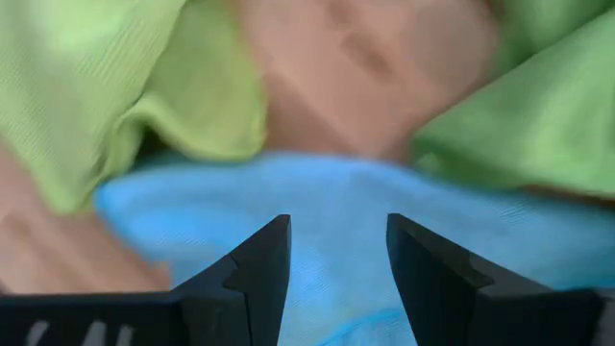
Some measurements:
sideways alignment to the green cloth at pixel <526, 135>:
right: 7.3 cm
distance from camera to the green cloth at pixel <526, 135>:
12.1 cm
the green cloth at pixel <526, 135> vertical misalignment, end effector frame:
up: 2.8 cm
